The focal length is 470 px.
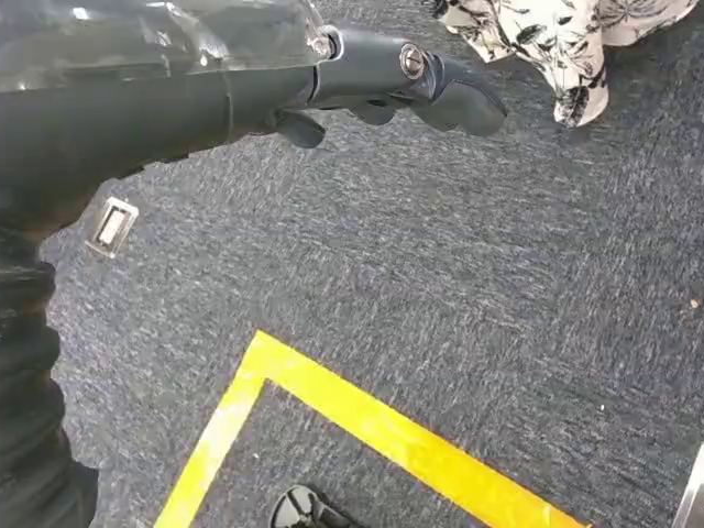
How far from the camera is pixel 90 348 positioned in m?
1.004

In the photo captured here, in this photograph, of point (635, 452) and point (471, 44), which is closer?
point (635, 452)

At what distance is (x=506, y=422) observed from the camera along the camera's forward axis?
0.576 m

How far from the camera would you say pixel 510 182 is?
66.6 cm

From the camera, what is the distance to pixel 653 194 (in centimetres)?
56.5

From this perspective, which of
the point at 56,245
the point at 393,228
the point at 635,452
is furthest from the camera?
the point at 56,245

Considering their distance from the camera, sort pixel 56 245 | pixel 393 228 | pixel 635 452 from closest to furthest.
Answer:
pixel 635 452 < pixel 393 228 < pixel 56 245

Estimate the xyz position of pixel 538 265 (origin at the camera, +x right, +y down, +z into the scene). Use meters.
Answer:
(0.250, 0.002, 0.612)

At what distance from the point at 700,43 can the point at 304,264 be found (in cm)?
65.6

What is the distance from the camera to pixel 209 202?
95.9cm

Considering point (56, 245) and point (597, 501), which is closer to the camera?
point (597, 501)

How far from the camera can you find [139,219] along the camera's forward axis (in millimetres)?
1050

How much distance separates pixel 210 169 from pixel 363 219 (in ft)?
1.290

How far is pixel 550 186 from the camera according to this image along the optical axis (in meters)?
0.635

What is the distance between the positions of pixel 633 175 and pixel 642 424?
311 mm

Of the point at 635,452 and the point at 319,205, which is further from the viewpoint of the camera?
the point at 319,205

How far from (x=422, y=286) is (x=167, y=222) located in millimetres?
588

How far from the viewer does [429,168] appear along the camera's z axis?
73.8 centimetres

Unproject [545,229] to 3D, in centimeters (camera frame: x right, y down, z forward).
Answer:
(26.3, -4.7, 62.1)

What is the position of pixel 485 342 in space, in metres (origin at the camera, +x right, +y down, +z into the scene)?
(0.179, 0.106, 0.618)

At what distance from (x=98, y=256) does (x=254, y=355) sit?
513mm

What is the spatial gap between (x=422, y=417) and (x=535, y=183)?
36.1 cm

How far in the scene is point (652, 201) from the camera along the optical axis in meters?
0.563
